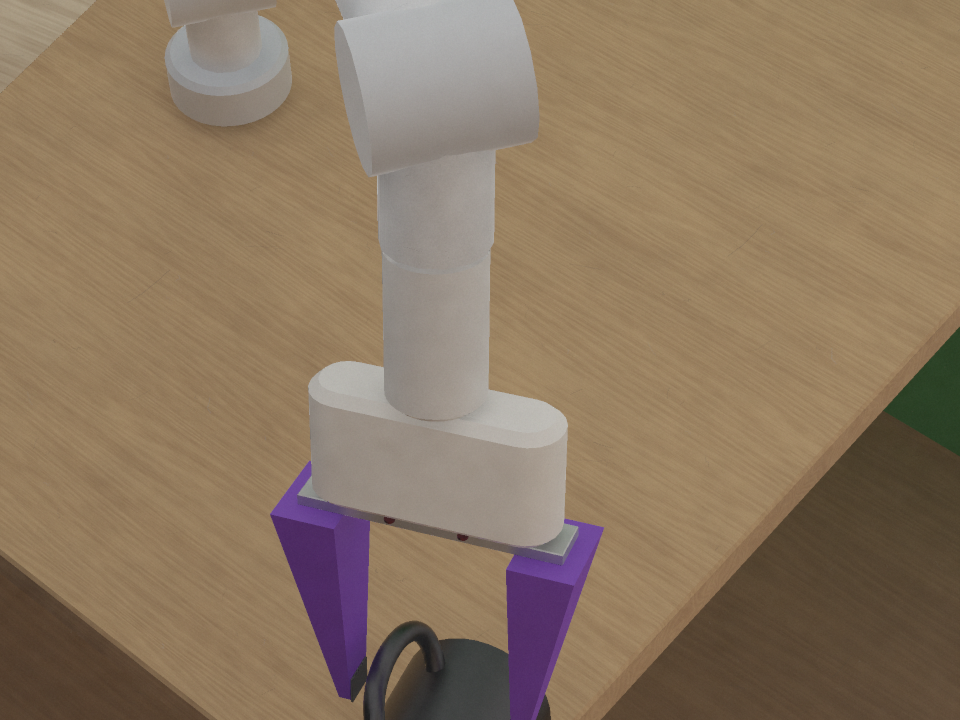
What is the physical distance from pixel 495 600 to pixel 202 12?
0.419 metres

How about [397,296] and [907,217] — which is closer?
[397,296]

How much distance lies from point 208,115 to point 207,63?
3.4 cm

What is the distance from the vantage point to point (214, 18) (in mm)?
1351

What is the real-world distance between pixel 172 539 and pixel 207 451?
0.203ft

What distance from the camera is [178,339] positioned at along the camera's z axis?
1294 millimetres

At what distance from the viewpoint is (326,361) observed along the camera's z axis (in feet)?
4.202

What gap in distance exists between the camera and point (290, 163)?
1.383 meters

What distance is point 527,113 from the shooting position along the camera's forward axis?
82.4cm

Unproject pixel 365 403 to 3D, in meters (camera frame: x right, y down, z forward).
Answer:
(-0.048, 0.018, 0.918)

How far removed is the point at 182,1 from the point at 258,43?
79 millimetres

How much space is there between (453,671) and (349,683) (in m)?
0.056

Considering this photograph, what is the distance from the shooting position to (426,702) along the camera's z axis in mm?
1026

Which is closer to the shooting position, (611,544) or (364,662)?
(364,662)

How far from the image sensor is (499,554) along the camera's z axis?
1.192 metres

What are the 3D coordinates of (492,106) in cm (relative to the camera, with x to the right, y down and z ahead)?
(0.5, -9.5, 81.8)

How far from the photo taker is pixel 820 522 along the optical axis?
7.357 ft

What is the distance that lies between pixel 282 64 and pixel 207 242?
135 mm

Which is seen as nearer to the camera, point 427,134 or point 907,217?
point 427,134

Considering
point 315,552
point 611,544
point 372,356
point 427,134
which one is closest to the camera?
point 427,134

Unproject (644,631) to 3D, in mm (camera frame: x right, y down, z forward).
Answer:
(87, 144, 1159)

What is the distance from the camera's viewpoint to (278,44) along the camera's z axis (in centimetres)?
140.2

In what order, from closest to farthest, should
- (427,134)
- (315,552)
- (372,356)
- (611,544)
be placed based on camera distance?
(427,134)
(315,552)
(611,544)
(372,356)
